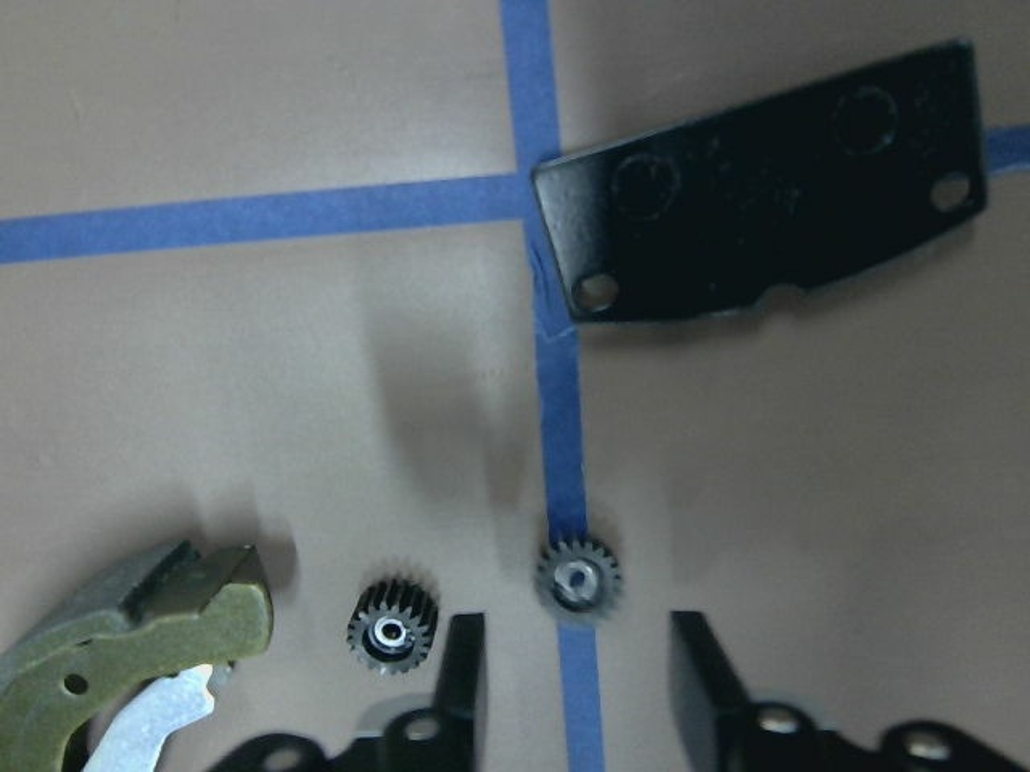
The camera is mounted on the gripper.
<question>Can I get the width of the gear at (391, 628)?
Options: 4.0 cm | 2.1 cm</question>
<answer>2.1 cm</answer>
<question>From the camera, how far is the gear at (391, 628)?
Options: 27.5 cm | 19.1 cm</question>
<answer>19.1 cm</answer>
